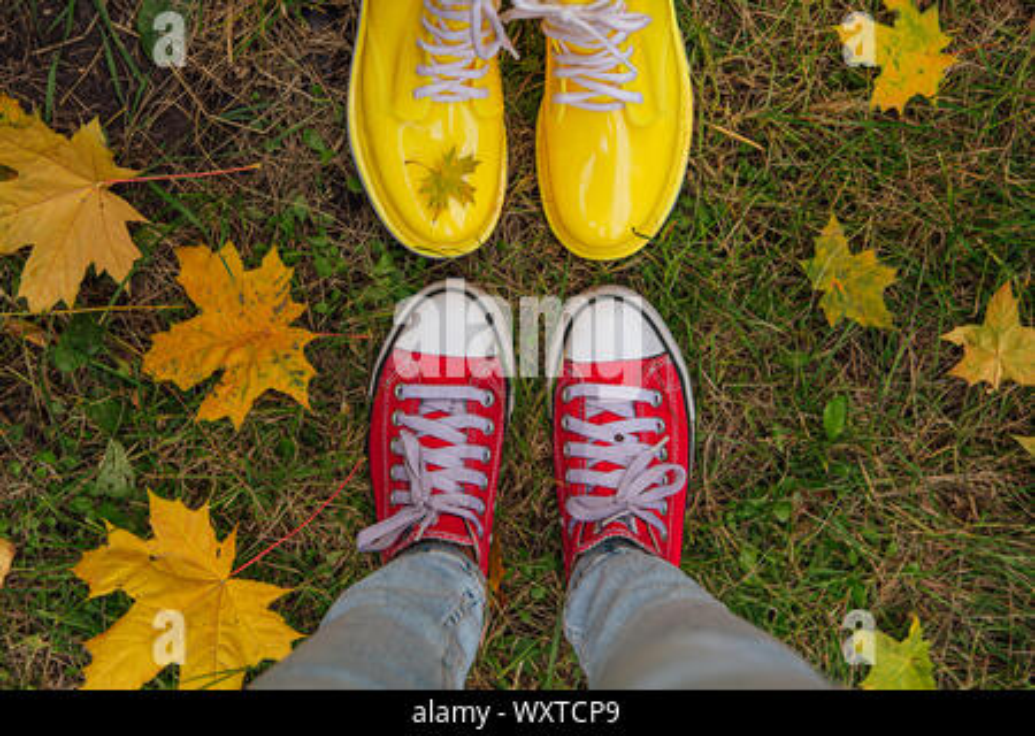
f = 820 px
1. Using depth, how far is the orange maple leaf near (180, 606) from the red sneaker near (440, 422) in mm?
~218 millimeters
2. Determine whether the red sneaker near (440, 422) is located at a distance greater than 1400 millimeters from the camera.
no
3. Give the depth of the orange maple leaf near (180, 606) relative to the camera. Report lengths in mm.
~559 millimeters
4. Check whether the distance from the camera to the surface at (185, 155) exceeds 300 millimeters.
yes
5. What depth would a depth sensor at the camera report for the surface at (100, 403) in mm?
~612 millimeters
6. Please compute the straight-line distance between the surface at (100, 403) and the surface at (185, 155). Report lengths in mm.
~196 millimeters
